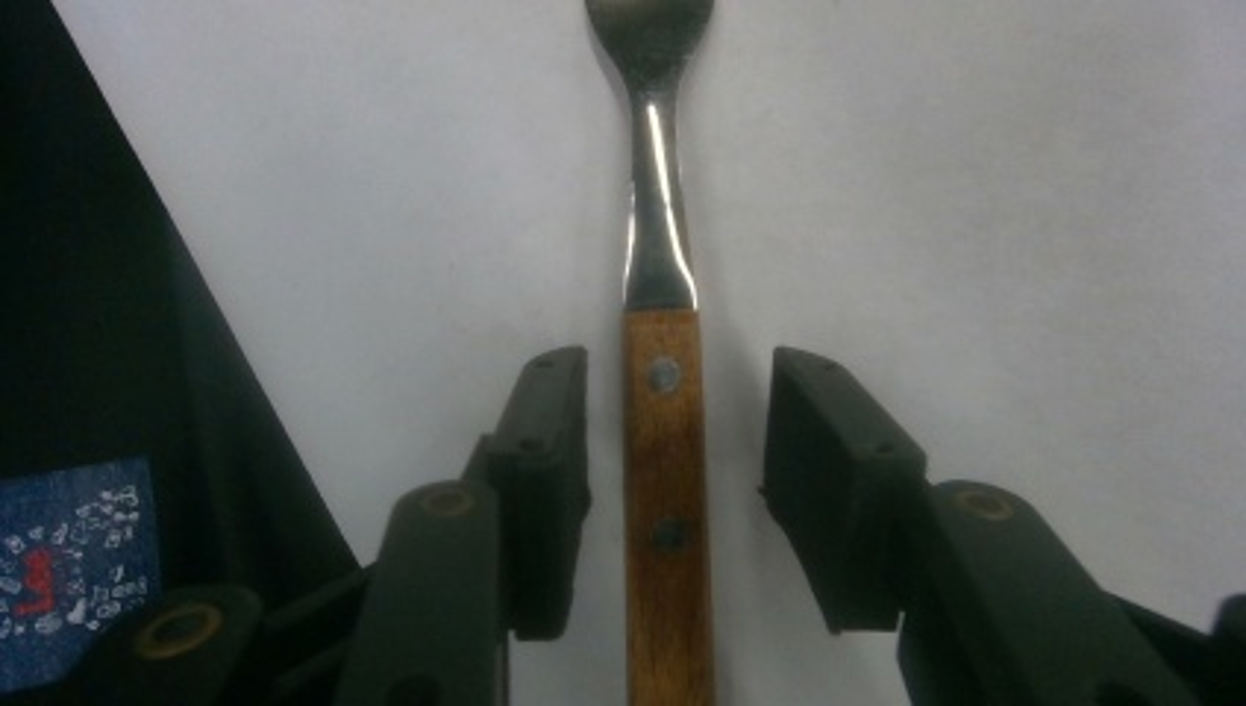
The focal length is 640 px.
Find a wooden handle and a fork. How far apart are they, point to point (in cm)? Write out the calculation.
Wooden handle: at (662, 463), depth: about 10.8 cm
Fork: at (650, 30), depth: about 11.5 cm
Difference in the image plane: about 7.7 cm
Depth difference = 11.5 - 10.8 = 0.7 cm
Straight-line distance = sqrt(difference in the image plane^2 + depth difference^2) = sqrt(7.7^2 + 0.7^2) = 7.7 cm
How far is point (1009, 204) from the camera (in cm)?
11.5
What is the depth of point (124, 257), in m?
0.14
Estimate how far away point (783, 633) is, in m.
0.12
